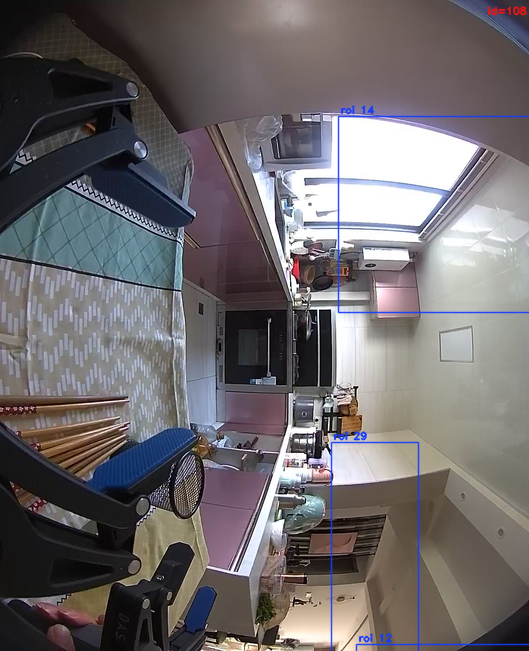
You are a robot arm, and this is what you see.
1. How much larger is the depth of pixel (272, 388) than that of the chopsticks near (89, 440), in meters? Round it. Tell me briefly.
Just about 2.2 meters.
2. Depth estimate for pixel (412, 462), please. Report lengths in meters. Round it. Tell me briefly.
It's about 1.8 meters away.
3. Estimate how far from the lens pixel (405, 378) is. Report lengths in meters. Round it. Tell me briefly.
That's 2.8 meters.
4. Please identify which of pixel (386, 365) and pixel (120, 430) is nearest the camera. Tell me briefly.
Pixel (120, 430) is closer to the camera.
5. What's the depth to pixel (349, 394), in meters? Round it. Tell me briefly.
About 2.8 meters from the camera.
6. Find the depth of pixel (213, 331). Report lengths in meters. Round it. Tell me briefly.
2.6 meters.
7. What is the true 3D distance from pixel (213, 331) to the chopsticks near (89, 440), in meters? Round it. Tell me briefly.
About 2.4 meters apart.
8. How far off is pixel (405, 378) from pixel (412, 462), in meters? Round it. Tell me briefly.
Roughly 1.2 meters.
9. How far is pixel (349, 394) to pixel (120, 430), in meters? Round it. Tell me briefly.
Straight line: 2.9 meters.
